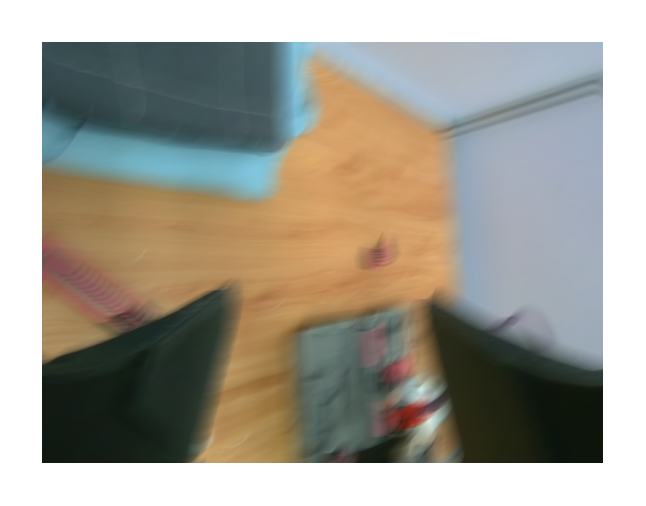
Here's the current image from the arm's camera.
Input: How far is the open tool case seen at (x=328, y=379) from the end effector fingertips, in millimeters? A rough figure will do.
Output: 327 mm.
